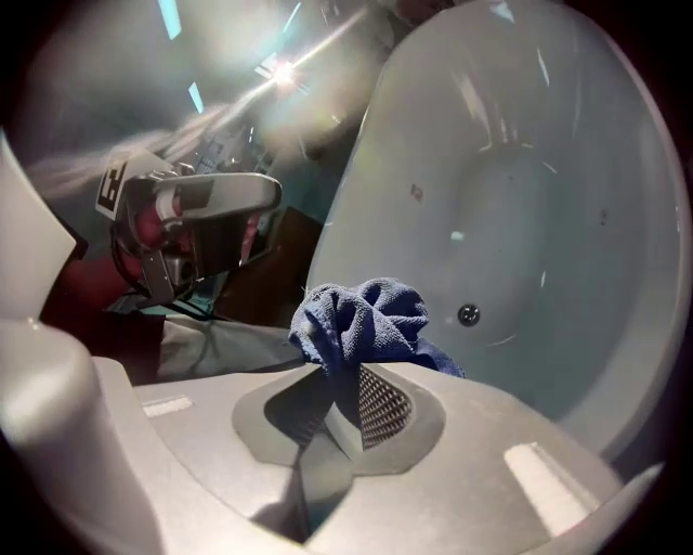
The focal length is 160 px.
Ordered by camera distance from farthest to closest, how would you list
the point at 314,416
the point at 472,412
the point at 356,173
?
the point at 356,173, the point at 314,416, the point at 472,412

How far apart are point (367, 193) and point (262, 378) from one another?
475 mm

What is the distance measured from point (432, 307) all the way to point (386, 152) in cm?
53.4

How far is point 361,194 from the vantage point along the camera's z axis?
422 millimetres

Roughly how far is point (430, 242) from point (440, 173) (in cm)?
26.2

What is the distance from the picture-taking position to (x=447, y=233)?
0.559 meters

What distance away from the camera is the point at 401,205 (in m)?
0.485

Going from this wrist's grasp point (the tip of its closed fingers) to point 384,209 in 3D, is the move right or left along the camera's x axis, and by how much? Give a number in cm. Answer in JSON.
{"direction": "right", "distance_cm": 13.5}

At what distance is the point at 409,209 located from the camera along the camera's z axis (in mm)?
500

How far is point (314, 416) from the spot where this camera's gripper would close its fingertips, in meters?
0.040

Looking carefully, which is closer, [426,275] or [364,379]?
[364,379]

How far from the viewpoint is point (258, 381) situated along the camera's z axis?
6.4 cm

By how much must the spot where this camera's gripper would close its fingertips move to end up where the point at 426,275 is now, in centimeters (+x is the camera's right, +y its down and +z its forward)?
(29.8, -6.3, 43.3)

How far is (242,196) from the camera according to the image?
10.0cm

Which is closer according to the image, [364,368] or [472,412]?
[472,412]

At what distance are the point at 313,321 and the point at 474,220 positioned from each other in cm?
69.7

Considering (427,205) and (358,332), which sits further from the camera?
(427,205)

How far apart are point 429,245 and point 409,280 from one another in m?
0.150

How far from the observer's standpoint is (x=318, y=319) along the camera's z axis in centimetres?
10.5

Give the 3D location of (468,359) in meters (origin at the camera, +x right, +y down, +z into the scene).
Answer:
(0.386, 0.246, 0.406)

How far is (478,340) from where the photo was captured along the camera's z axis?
402 millimetres

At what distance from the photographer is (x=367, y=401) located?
0.088 meters

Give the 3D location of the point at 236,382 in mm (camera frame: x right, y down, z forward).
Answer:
(-48, 47, 61)

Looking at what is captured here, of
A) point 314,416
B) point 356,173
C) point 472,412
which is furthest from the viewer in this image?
point 356,173

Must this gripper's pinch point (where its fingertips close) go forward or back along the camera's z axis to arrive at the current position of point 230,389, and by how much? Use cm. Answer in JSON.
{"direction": "back", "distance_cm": 5.2}

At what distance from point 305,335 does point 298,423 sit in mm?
53

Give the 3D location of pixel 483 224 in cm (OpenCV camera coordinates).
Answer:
(50.7, -19.4, 47.4)
